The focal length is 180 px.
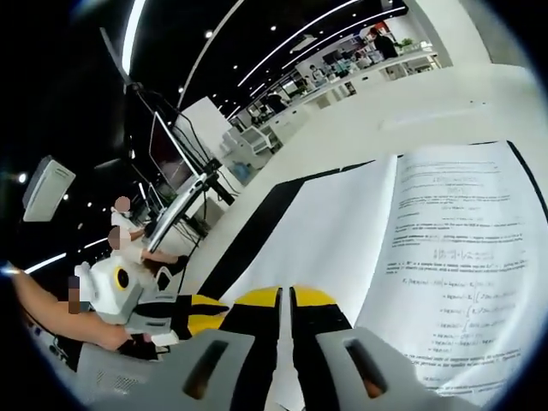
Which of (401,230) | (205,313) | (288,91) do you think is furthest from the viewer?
(288,91)

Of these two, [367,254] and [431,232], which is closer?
[431,232]

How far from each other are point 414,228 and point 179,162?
1.831 ft

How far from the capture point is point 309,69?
14.407 feet

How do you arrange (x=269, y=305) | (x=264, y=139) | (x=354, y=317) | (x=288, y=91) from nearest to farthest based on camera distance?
(x=269, y=305) → (x=354, y=317) → (x=264, y=139) → (x=288, y=91)

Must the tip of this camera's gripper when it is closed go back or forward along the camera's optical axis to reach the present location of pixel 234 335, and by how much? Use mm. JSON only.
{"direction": "back", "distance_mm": 70}

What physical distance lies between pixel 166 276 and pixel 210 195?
98.7 centimetres

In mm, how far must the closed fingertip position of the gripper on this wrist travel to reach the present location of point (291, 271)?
70

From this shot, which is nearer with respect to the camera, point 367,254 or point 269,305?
point 269,305

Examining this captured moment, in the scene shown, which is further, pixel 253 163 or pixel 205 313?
pixel 253 163

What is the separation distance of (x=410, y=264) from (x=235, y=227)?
0.37m

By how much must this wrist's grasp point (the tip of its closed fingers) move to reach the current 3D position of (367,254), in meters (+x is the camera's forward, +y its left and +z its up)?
(0.016, -0.071, 0.022)

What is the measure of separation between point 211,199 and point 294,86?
15.756ft

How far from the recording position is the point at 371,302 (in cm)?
10.9

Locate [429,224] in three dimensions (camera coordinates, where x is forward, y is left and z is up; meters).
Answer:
(0.114, -0.124, -0.013)

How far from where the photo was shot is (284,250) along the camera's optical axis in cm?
23.2

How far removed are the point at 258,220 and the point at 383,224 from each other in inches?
9.87

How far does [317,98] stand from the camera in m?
2.44

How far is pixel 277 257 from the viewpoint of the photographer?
231 mm

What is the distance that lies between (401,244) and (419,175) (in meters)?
0.09

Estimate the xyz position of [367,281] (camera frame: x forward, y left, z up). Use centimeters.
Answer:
(12.4, -6.8, -5.7)

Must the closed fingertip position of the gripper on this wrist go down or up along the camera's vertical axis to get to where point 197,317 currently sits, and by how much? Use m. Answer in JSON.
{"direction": "down", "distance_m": 0.061}

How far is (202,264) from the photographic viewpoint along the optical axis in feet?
1.25

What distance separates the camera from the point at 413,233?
0.12 metres

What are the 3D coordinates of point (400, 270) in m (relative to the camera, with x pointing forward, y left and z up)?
(0.110, -0.090, -0.046)

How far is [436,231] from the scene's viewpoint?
4.16 inches

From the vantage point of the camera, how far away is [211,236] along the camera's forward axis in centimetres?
48.1
